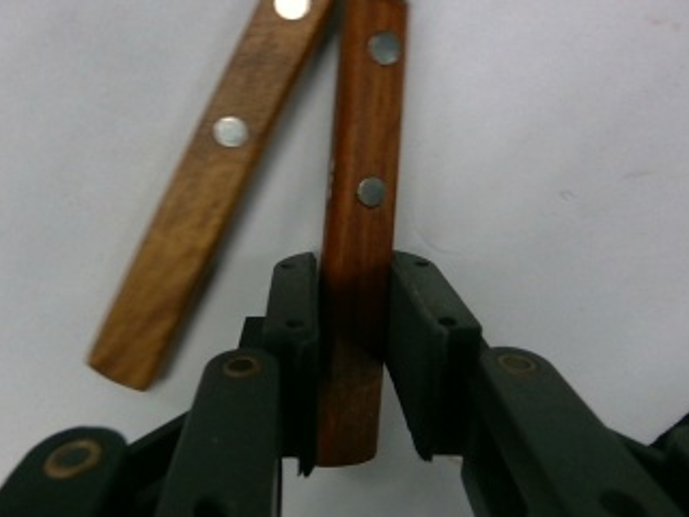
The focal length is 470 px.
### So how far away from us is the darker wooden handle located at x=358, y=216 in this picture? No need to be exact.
9 cm.

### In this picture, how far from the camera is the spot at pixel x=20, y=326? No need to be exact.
11 cm.

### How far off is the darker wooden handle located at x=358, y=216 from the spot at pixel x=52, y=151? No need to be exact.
7 cm.

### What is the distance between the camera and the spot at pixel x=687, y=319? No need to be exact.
12 cm.

